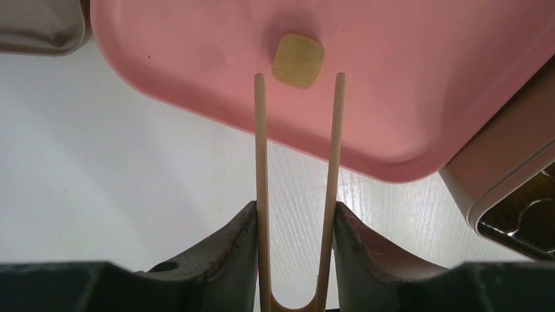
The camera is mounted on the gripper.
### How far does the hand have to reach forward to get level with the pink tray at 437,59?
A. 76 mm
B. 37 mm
A.

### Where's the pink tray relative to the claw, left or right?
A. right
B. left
A.

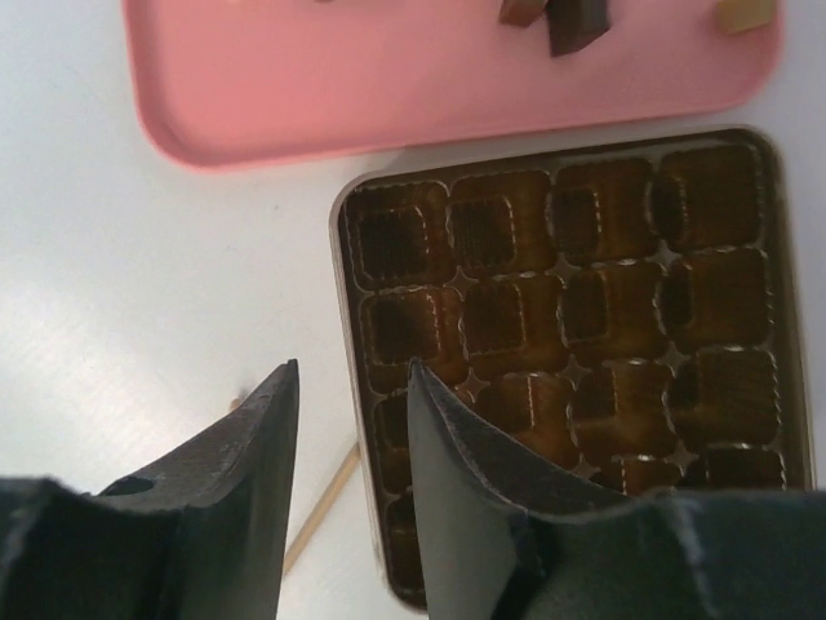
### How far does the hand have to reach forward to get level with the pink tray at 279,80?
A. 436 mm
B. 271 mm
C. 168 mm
C.

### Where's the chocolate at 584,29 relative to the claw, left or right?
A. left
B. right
B.

